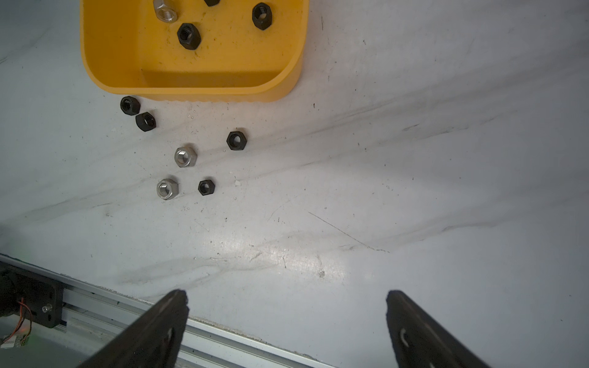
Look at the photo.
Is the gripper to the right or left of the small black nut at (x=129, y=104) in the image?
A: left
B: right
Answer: B
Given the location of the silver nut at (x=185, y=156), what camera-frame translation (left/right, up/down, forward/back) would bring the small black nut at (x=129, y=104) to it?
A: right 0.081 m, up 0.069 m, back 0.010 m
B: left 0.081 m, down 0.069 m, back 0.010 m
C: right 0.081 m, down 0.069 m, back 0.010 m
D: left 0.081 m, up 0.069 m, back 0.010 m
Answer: C
